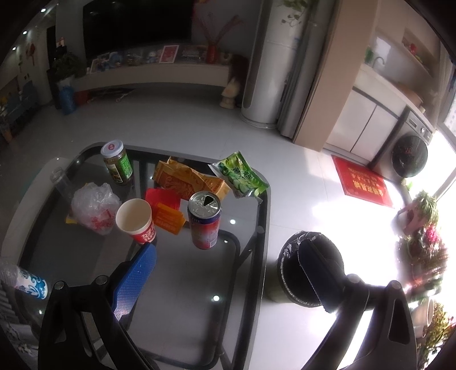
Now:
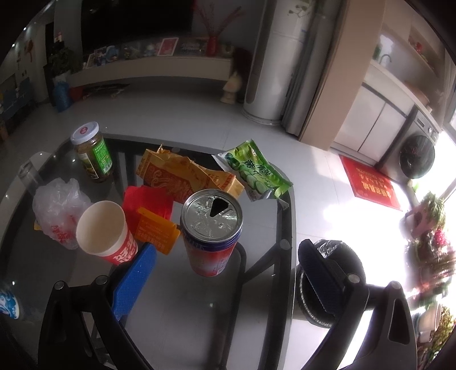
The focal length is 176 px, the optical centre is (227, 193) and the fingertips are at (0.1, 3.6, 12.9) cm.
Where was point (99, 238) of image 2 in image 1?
[133, 222]
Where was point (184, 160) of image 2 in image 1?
[188, 170]
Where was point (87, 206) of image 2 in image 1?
[119, 202]
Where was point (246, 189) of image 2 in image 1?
[232, 190]
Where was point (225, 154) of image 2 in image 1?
[218, 164]
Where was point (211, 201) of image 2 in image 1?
[204, 197]
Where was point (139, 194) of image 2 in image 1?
[157, 194]
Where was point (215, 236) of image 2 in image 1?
[205, 215]
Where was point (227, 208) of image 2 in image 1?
[212, 201]
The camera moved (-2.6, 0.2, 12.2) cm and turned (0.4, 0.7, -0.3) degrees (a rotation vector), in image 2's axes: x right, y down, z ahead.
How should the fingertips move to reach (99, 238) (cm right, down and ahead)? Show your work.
Match in image 1: (133, 222)
Lens distortion: too large to triangulate
Depth by eye ≈ 15.8 cm
Right of the camera ≈ -14.6 cm
Down from the camera ≈ 5.2 cm
From the fingertips = (right, down, depth) − fingertips = (-14.6, 5.2, 15.8) − (0.1, 3.6, 12.9) = (-14.7, 1.6, 2.9) cm
Is that point where the fingertips would close? no
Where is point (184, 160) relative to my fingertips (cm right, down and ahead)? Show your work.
Match in image 1: (188, 170)
Lens distortion: small
Corrected for the turn = (188, 170) rotated by (-0.4, -0.7, 0.3) degrees = (186, 171)
Parallax in y = 171 − 160 = 11 px
Pixels from centre = 171 − 193 = -22 px
Depth = (focal length × move down − pixels from centre × move ahead) ÷ parallax = (176 × 0.2 − (-22) × 12.2) ÷ 11 = (35.2 − (-268.4)) ÷ 11 = 303.6 ÷ 11 = 27.6 cm
Right of the camera ≈ -7.0 cm
Down from the camera ≈ -5.3 cm
From the fingertips = (right, down, depth) − fingertips = (-7.0, -5.3, 27.6) − (0.1, 3.6, 12.9) = (-7.1, -8.9, 14.7) cm
Is that point where the fingertips would close? no
